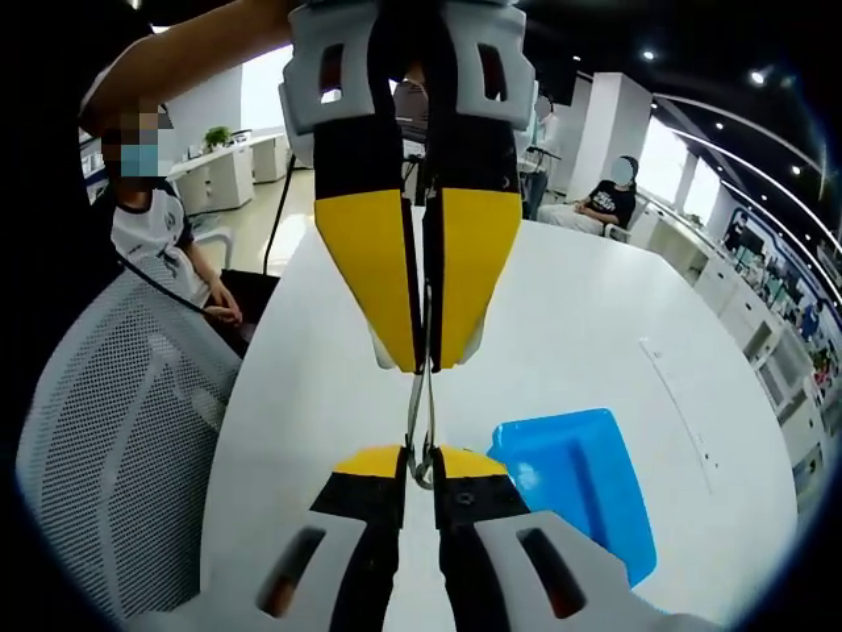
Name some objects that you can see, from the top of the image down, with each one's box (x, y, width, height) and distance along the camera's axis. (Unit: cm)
- white cabinet: [253, 136, 34, 47]; 290.6 cm
- white cabinet: [207, 146, 47, 65]; 221.8 cm
- gray mesh chair: [604, 195, 43, 49]; 155.5 cm
- white cabinet: [629, 208, 30, 41]; 217.1 cm
- blue plastic tray: [488, 409, 168, 177]; 21.0 cm

